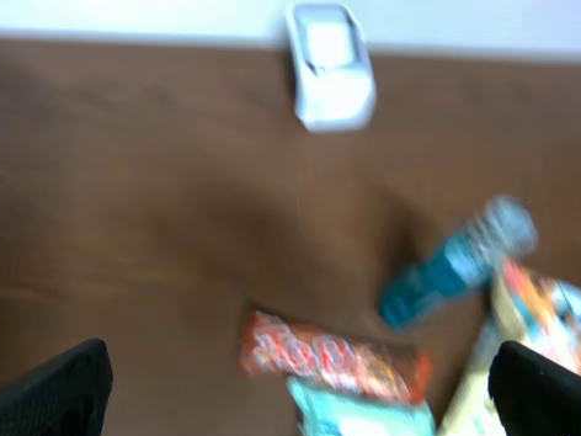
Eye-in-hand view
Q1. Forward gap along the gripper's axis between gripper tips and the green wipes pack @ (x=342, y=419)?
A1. 0.142 m

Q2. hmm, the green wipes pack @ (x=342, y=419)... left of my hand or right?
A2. right

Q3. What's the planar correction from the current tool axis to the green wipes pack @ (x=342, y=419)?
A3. right 0.035 m, down 0.204 m

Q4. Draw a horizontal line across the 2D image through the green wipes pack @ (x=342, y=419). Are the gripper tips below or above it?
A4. above

